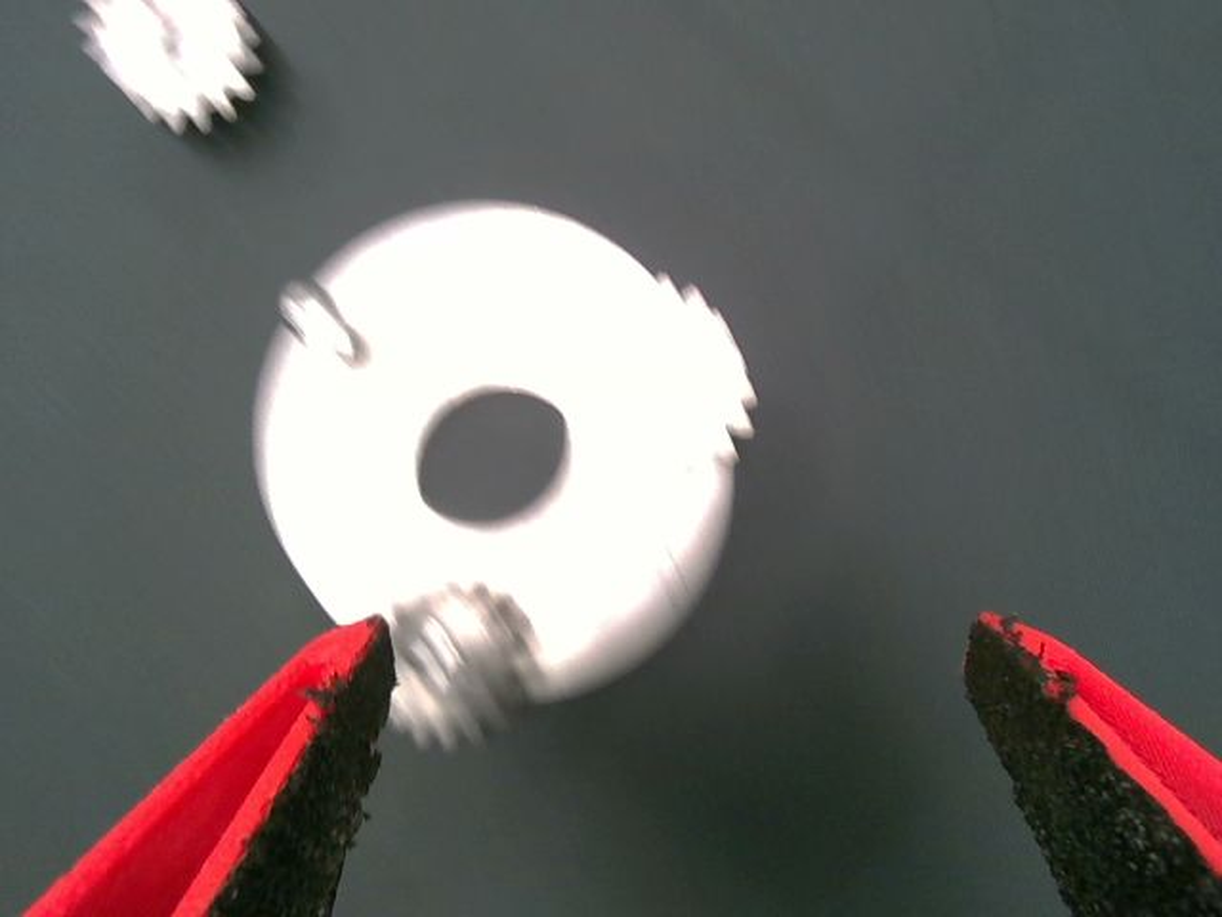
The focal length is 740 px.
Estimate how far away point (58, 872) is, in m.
0.221
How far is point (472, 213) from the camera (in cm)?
21.3
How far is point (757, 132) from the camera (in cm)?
21.7
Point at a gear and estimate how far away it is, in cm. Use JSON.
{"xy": [180, 58], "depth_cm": 21.3}
